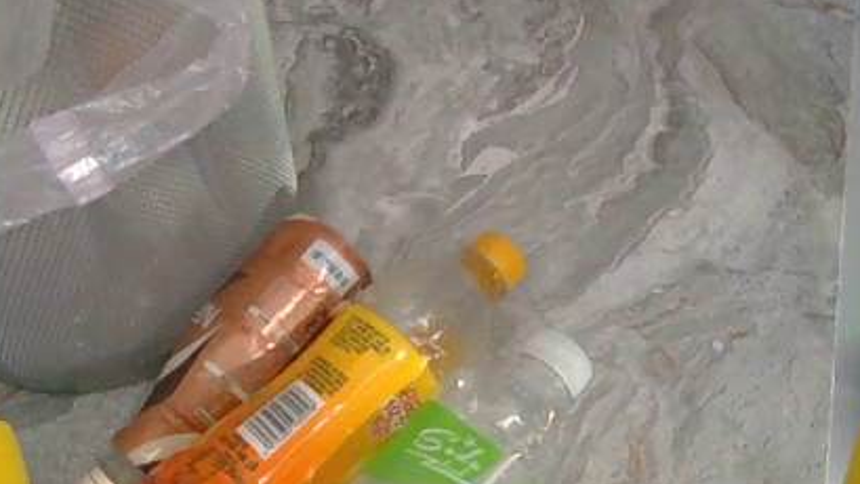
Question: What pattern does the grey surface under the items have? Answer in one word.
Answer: Marbled

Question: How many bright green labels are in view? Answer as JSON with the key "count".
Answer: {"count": 1}

Question: Which way should the end effector shift to line up with the brown-label bottle located at [253, 327], left or right? Return JSON.
Answer: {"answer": "left"}

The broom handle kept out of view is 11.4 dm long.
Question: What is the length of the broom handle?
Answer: It is 11.4 dm.

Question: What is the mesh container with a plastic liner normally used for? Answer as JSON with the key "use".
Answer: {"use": "holding trash"}

